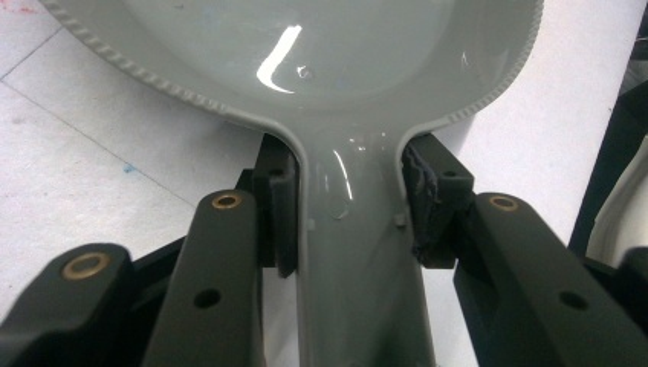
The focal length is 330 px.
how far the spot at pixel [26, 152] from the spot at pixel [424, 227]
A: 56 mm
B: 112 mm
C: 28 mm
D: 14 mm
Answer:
B
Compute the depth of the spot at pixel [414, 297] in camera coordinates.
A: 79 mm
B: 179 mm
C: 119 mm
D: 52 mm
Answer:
A
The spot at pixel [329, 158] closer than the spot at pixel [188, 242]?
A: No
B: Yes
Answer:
A
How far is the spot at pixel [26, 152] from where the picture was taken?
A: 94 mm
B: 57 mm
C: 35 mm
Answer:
A
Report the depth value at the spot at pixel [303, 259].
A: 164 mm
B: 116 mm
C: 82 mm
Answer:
C
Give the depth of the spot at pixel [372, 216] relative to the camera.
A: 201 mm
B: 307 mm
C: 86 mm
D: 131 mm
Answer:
C
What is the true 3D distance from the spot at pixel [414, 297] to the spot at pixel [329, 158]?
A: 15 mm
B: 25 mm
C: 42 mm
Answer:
C
